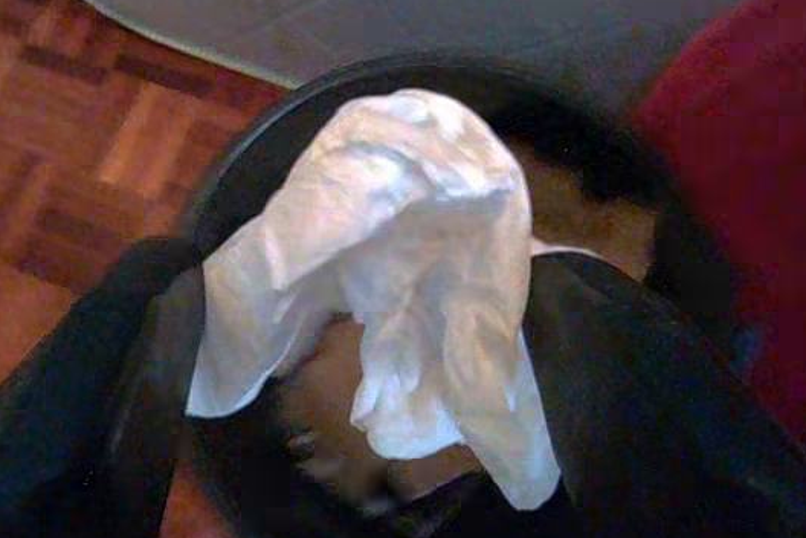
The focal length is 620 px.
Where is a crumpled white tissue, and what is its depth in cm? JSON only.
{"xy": [385, 256], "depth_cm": 9.8}
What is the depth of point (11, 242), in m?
0.658
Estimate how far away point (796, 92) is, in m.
0.207
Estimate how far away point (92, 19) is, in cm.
71.8
